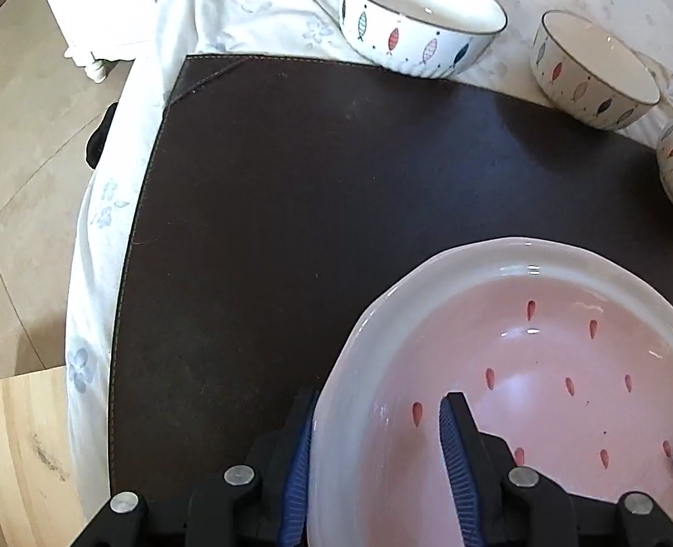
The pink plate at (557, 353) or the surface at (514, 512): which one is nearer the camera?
surface at (514, 512)
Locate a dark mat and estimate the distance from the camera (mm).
(282, 244), 192 mm
